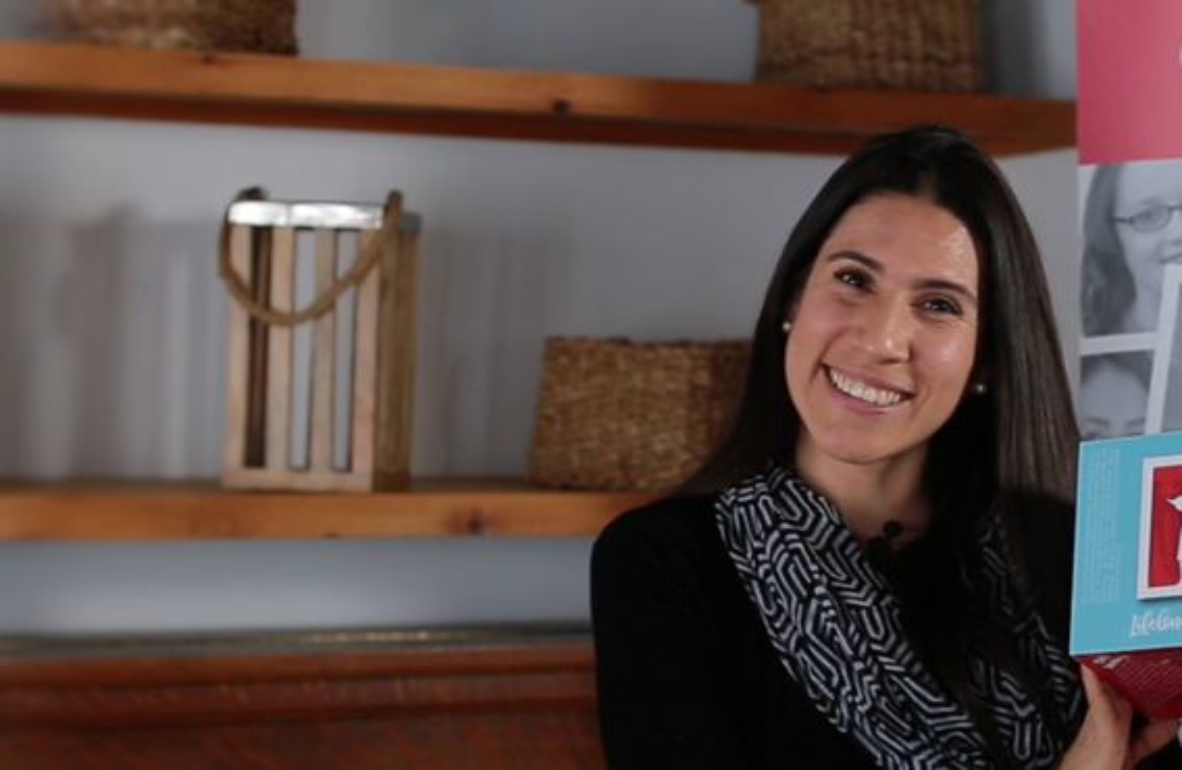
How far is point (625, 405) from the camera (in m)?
1.98
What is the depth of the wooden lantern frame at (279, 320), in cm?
187.1
